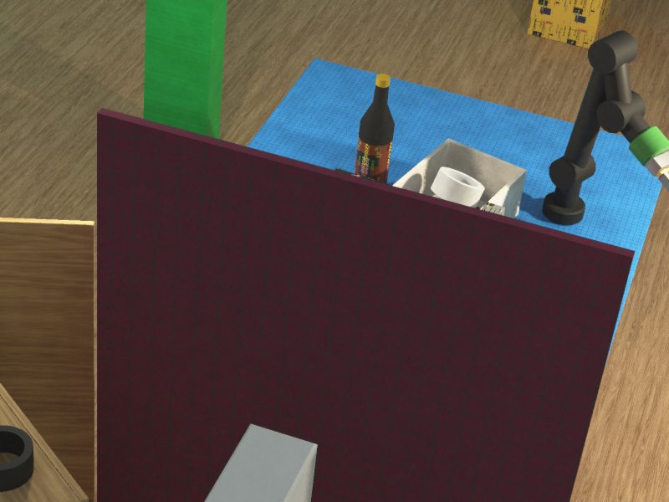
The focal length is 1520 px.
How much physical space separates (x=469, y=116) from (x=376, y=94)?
538 millimetres

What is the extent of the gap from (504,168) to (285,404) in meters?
0.821

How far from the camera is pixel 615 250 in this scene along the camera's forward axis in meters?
2.470

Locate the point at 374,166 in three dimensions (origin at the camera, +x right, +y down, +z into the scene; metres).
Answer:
(0.088, -0.186, 3.347)

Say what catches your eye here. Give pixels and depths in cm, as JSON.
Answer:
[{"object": "bottle", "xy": [375, 135], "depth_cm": 329.8}]

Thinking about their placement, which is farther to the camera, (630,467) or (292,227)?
(630,467)

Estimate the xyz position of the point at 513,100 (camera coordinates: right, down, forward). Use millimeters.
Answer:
(603, -507, 5117)

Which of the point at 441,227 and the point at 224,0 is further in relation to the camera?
the point at 224,0

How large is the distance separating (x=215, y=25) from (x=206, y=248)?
1.711 meters

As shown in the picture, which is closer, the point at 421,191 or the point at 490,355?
the point at 490,355

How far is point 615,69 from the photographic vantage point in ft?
10.313

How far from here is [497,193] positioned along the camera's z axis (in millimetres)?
3262

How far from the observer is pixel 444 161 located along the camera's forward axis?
3.434 meters

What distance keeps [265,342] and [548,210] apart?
0.879 metres

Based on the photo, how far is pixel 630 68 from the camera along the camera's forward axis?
17.653 feet

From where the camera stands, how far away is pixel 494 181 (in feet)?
11.154

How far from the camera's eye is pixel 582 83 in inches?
207.08

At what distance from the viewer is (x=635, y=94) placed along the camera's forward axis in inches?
126.52
